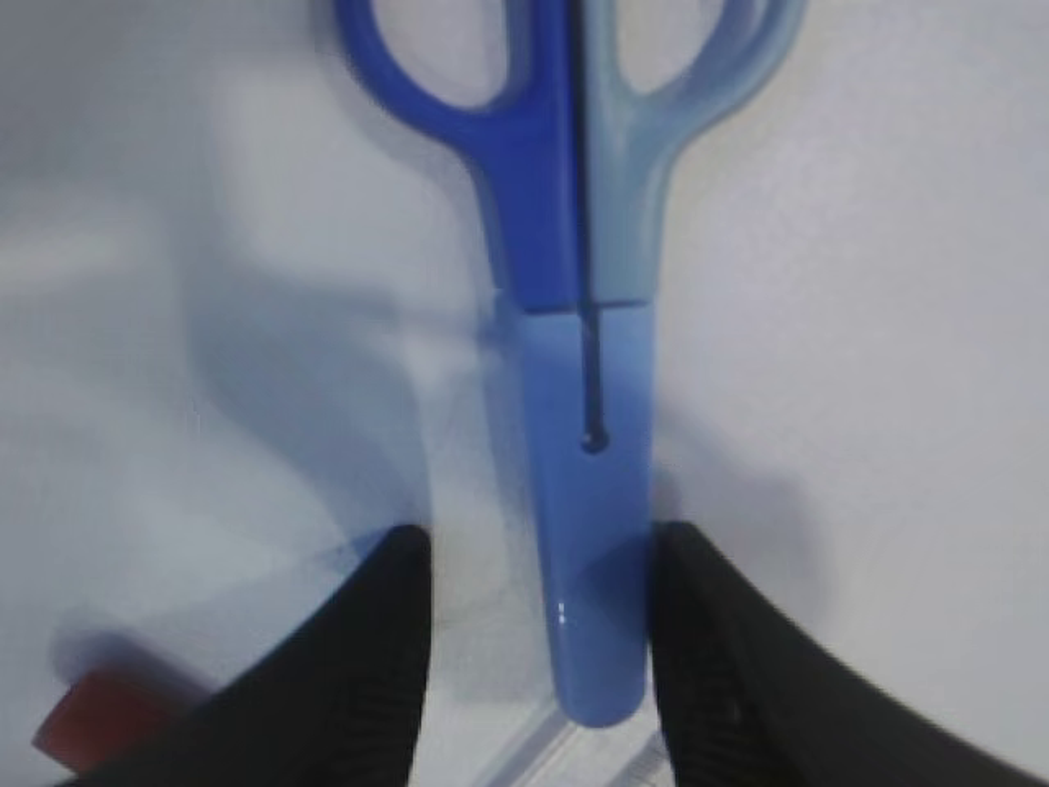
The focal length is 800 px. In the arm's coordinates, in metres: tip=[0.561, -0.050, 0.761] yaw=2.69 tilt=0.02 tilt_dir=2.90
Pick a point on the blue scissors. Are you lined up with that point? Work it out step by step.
Blue scissors: pixel (569, 154)
Going straight down, the gripper lands at: (540, 579)
Error right in the picture ≈ 0.003 m
Error up in the picture ≈ 0.063 m
Picture right, in the arm's axes = (cos(yaw), sin(yaw)) = (cos(2.69), sin(2.69)) = (-0.900, 0.436)
Picture up, in the arm's axes = (-sin(yaw), cos(yaw)) = (-0.436, -0.900)
Move = error right × picture right + error up × picture up = 0.003 × (-0.900, 0.436) + 0.063 × (-0.436, -0.900) = (-0.030, -0.055) m
Target = tip + move = (0.561, -0.050) + (-0.030, -0.055) = (0.531, -0.105) m
Length of the move = √((-0.030)² + (-0.055)²) = 0.063 m
Lined up (within 0.02 m)? 0.063 ≥ 0.02, so no
